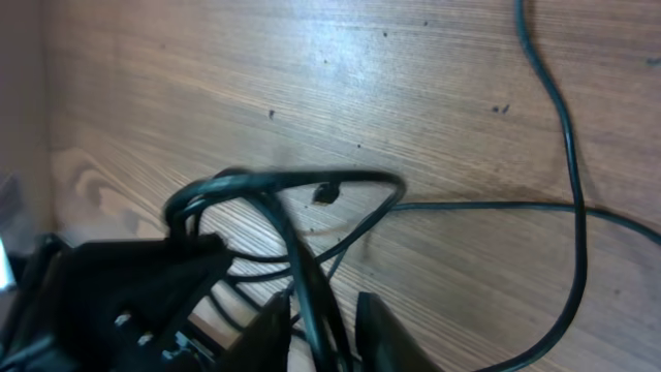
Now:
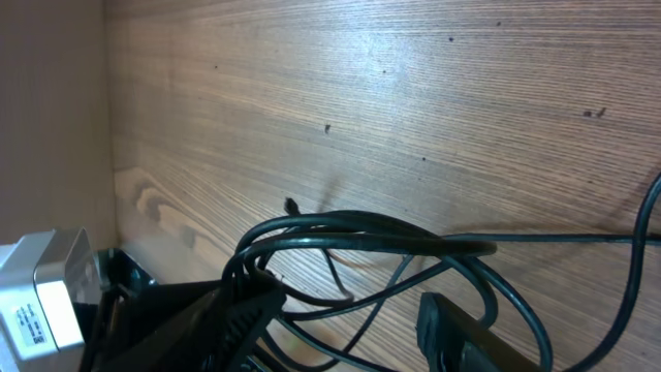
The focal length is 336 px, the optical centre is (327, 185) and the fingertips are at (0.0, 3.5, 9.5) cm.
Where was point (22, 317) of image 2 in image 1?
out of view
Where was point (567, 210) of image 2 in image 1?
[478, 195]
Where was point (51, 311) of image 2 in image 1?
out of view
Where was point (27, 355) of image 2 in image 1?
out of view
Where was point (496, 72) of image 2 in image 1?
[422, 68]
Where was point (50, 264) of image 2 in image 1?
out of view
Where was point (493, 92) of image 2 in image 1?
[419, 86]
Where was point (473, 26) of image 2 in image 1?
[404, 24]
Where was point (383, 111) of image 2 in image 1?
[324, 99]
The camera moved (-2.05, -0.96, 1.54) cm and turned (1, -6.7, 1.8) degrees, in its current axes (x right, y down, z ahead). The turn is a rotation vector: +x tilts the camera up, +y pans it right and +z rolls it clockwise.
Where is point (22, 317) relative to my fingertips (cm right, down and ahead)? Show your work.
Match in image 1: out of view, so can't triangulate
Estimated depth ≈ 12.9 cm
Right of the camera = (x − centre x) × depth ÷ focal length = (22 − 327) × 12.9 ÷ 336 = -11.7 cm
Down from the camera = (y − centre y) × depth ÷ focal length = (317 − 185) × 12.9 ÷ 336 = 5.1 cm
From the fingertips = (right, down, depth) − fingertips = (-11.7, 5.1, 12.9) − (0.0, 3.5, 9.5) = (-11.7, 1.6, 3.4) cm
If I closed now, would that point be between the fingertips? no
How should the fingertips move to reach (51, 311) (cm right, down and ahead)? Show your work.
Match in image 1: out of view, so can't triangulate
Estimated depth ≈ 13.3 cm
Right of the camera ≈ -11.1 cm
Down from the camera ≈ 5.1 cm
From the fingertips = (right, down, depth) − fingertips = (-11.1, 5.1, 13.3) − (0.0, 3.5, 9.5) = (-11.1, 1.6, 3.8) cm
If I closed now, would that point be between the fingertips? no
